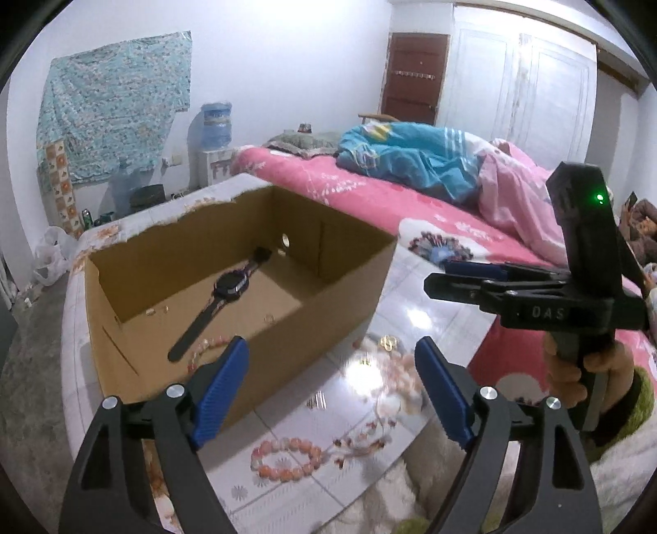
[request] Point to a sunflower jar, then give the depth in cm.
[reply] There isn't a sunflower jar in this view.
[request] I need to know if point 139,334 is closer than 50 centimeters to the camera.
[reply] Yes.
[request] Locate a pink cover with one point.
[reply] 370,185
